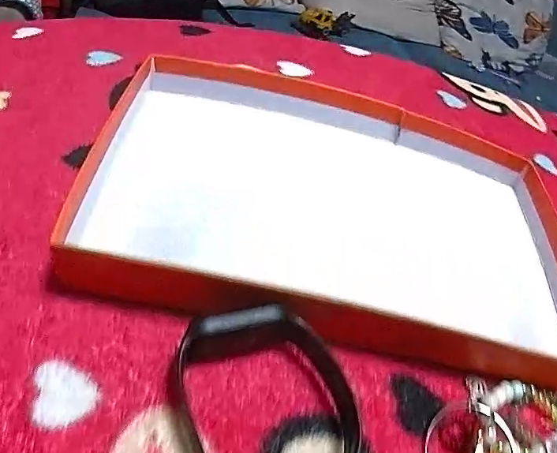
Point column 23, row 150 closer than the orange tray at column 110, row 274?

no

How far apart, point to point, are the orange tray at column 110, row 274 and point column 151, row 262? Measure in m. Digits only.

0.02

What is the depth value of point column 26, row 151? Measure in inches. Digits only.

11

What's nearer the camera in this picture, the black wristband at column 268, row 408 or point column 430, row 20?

black wristband at column 268, row 408

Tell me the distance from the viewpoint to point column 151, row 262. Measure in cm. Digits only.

20

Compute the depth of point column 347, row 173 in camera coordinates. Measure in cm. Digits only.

32

